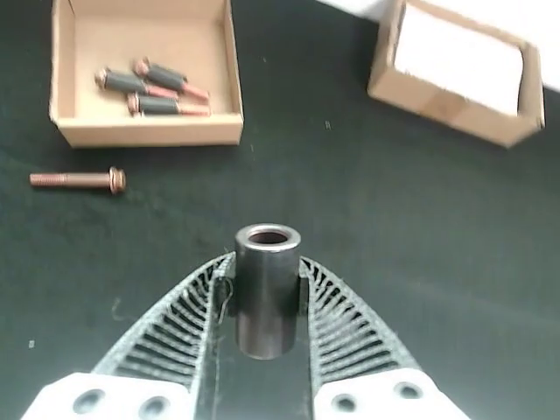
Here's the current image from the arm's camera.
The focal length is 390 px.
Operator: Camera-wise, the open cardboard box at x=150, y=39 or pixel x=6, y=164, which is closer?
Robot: pixel x=6, y=164
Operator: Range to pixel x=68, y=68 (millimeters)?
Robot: 365
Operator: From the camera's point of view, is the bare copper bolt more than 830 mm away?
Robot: No
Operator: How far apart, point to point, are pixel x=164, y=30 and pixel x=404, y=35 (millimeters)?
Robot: 258
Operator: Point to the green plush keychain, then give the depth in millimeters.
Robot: Not in view
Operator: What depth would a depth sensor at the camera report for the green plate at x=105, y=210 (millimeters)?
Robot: No green plate in this image
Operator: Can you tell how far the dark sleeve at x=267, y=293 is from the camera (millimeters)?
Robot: 116
